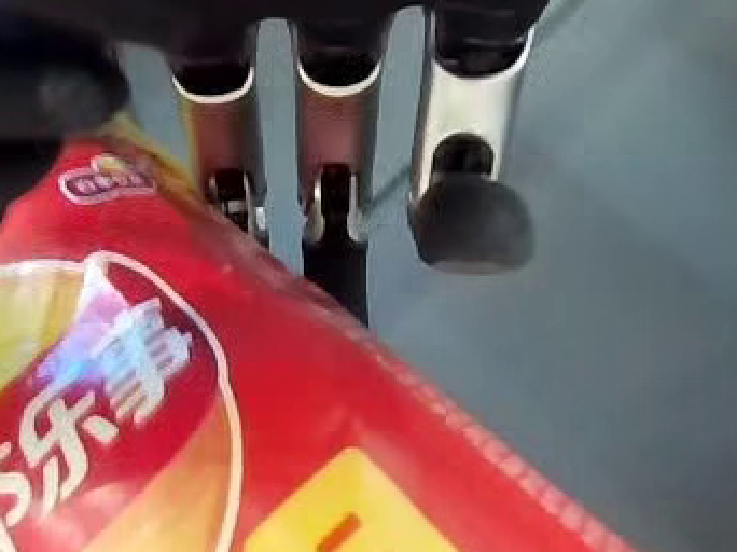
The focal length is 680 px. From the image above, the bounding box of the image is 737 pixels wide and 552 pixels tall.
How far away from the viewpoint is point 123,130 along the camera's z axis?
0.13 metres

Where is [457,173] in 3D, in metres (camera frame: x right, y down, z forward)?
(0.016, -0.019, 0.127)

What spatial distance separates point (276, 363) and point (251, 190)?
6.0cm

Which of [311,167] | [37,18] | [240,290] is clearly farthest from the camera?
[311,167]

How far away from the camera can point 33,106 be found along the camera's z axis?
57 millimetres

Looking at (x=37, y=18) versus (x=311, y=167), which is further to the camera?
(x=311, y=167)

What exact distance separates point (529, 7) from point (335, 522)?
7.2 cm

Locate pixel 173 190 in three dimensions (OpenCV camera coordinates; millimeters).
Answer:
(-34, -15, 116)

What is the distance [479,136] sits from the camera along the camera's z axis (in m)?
0.12

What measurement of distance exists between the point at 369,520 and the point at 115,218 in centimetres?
6.1

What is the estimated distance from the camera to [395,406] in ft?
0.29

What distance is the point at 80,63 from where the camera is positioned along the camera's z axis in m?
0.06

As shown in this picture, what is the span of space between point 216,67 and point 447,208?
0.158ft

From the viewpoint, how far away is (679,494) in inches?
10.33

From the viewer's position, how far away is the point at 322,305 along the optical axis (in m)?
0.10

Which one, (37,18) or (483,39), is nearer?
(37,18)

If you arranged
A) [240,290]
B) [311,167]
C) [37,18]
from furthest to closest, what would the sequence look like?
[311,167]
[240,290]
[37,18]

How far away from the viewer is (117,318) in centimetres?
9.3

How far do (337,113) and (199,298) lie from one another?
50 millimetres

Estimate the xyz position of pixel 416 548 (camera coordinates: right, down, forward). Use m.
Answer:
(0.005, 0.031, 0.078)

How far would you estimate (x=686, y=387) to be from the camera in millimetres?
270

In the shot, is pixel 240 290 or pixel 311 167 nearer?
pixel 240 290
